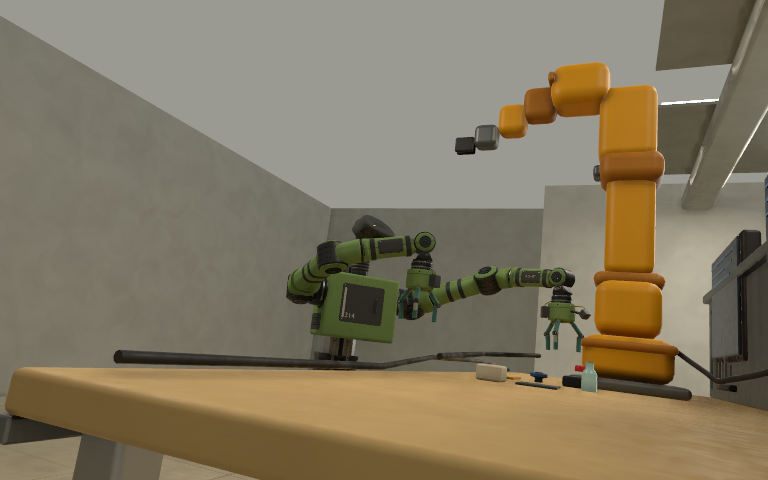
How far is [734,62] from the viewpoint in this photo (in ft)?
13.020

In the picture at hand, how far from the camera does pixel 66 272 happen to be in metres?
5.725

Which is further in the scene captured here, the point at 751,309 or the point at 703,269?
the point at 703,269

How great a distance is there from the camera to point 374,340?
6.047ft

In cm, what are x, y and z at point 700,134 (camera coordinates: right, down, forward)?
(328.9, -109.6, 543.2)

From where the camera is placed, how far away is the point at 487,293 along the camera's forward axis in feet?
6.121

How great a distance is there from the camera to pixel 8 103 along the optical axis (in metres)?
5.139

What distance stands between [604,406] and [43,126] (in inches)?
241.31

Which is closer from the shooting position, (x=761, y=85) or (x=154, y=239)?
(x=761, y=85)

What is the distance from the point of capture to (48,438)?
1.931 ft

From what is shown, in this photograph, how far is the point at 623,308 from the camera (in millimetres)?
2154

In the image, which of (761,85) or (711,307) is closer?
(711,307)

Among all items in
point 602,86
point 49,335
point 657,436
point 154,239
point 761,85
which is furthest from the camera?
point 154,239

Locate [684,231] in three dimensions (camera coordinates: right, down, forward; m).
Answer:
(4.079, -0.115, 7.097)

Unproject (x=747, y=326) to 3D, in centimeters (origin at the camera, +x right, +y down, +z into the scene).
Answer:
(149.8, 35.7, 215.5)

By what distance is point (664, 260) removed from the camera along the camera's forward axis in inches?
280.04

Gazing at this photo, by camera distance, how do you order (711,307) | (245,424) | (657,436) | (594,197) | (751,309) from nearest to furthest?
(245,424) < (657,436) < (751,309) < (711,307) < (594,197)

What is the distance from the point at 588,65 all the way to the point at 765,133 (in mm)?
4042

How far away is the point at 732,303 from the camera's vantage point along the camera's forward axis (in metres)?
2.309

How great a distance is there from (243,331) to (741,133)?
709.9 cm

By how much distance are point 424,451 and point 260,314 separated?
28.912ft

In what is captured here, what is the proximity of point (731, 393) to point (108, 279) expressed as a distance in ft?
20.253

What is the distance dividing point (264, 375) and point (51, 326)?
19.240 feet
